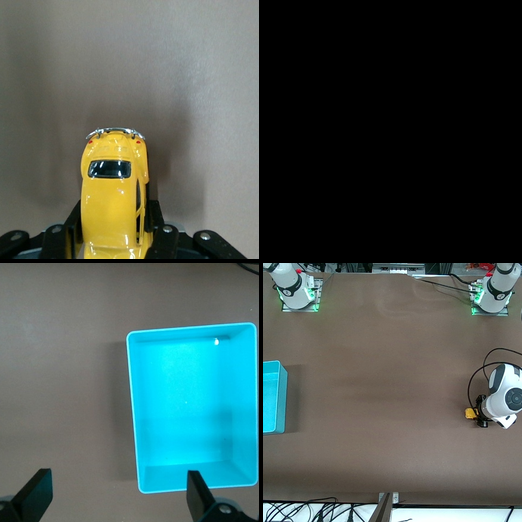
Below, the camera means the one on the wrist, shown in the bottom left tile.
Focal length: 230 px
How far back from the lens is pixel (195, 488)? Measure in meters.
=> About 0.12 meters.
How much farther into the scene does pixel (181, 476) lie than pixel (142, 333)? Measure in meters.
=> About 0.08 meters.
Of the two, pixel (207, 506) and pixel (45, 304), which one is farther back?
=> Pixel (45, 304).
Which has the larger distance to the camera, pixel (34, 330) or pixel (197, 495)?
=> Pixel (34, 330).
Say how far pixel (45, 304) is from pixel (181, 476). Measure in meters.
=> About 0.49 meters.
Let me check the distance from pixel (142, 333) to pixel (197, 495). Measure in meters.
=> About 0.34 meters.
